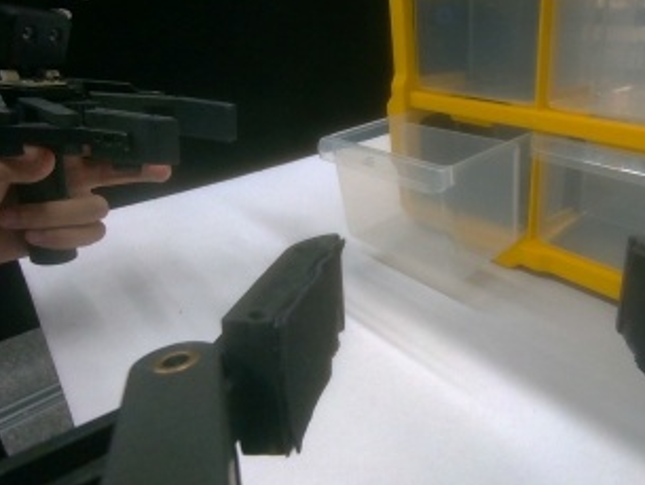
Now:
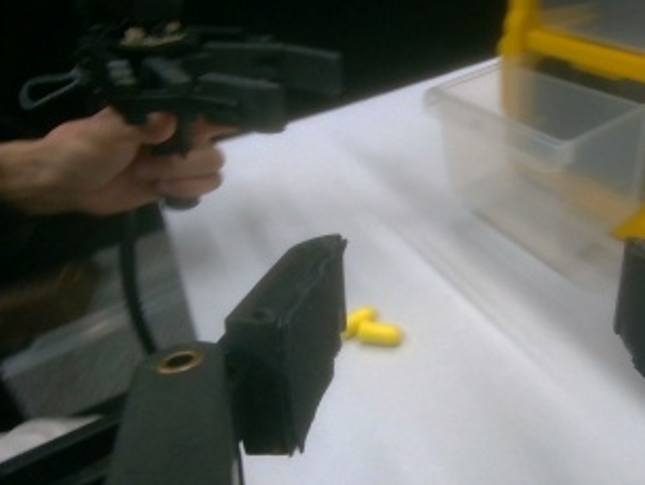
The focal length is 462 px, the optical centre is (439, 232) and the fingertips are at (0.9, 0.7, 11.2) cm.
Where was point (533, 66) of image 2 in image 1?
[418, 121]
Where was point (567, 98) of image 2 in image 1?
[449, 143]
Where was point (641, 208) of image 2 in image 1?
[521, 236]
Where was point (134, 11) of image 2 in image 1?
[11, 57]
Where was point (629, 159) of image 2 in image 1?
[505, 193]
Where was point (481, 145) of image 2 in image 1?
[375, 185]
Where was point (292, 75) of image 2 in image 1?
[186, 124]
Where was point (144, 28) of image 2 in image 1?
[19, 72]
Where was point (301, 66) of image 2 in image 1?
[195, 116]
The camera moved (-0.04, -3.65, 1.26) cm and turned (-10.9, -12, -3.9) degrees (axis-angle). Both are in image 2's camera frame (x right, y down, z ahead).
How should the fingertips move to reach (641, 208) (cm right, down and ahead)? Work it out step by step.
Same point in image 1: (521, 236)
Lens distortion: small
Corrected for the turn = (521, 236) rotated by (10.9, 12, 3.9) degrees = (631, 154)
Parallax in y = 154 - 208 = -54 px
Pixels from centre = 154 - 232 = -78 px
Depth = (focal length * move down - pixels from centre * move ahead) / parallax = (462 * (-3.65) - (-78) * 1.26) / (-54) = (-1686.3 - (-98.28)) / (-54) = -1588.02 / (-54) = 29.4 cm
Right of the camera = (x - centre x) * depth / focal length = (641 - 439) * 29.4 / 462 = 12.9 cm
Down from the camera = (y - centre y) * depth / focal length = (208 - 232) * 29.4 / 462 = -1.5 cm
Offset = (right, down, depth) - fingertips = (12.9, -1.5, 29.4) - (0.9, 0.7, 11.2) = (12.0, -2.2, 18.2) cm
Between the fingers? no
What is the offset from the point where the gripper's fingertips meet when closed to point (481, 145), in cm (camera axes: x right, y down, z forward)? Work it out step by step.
Same point in image 1: (375, 185)
Lens distortion: small
Corrected for the turn = (375, 185) rotated by (10.9, 12, 3.9) degrees = (478, 93)
Parallax in y = 93 - 145 = -52 px
Pixels from centre = 93 - 232 = -139 px
Depth = (focal length * move down - pixels from centre * move ahead) / parallax = (462 * (-3.65) - (-139) * 1.26) / (-52) = (-1686.3 - (-175.14)) / (-52) = -1511.16 / (-52) = 29.1 cm
Right of the camera = (x - centre x) * depth / focal length = (481 - 439) * 29.1 / 462 = 2.6 cm
Down from the camera = (y - centre y) * depth / focal length = (145 - 232) * 29.1 / 462 = -5.5 cm
Offset = (right, down, depth) - fingertips = (2.6, -5.5, 29.1) - (0.9, 0.7, 11.2) = (1.7, -6.2, 17.9) cm
Between the fingers? no
